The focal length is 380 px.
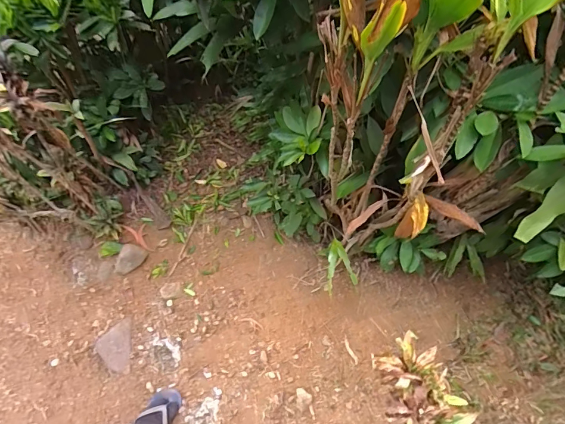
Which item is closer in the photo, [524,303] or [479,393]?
[479,393]

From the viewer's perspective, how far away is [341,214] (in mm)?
1213

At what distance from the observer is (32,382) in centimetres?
126.4

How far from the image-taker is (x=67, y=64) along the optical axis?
130.3 centimetres

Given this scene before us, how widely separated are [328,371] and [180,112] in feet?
4.14

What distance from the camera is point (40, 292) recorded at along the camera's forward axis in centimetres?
141.4

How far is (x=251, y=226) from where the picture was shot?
1.52 meters

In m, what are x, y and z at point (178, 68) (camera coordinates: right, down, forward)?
(-0.465, -0.641, 1.686)

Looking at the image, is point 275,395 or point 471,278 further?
point 471,278

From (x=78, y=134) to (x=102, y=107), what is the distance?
17.4cm

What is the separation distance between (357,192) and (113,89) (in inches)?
37.06

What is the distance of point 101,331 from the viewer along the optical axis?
135.3cm

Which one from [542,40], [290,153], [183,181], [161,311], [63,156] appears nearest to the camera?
[542,40]

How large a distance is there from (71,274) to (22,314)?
0.679ft

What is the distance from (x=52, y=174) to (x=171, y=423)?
0.88 meters

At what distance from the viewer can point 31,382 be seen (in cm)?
126.5

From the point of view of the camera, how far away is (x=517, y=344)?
134.1 cm

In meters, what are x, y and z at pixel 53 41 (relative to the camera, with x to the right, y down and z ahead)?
(-0.630, -0.469, 1.039)

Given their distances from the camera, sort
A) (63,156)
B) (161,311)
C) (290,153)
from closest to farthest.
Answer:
(290,153) → (63,156) → (161,311)

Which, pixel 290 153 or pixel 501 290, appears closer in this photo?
pixel 290 153

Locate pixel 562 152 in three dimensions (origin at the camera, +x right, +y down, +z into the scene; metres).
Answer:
(0.440, -0.093, 0.591)

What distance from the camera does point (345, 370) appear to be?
1.30 meters

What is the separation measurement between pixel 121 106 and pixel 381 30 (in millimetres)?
1135
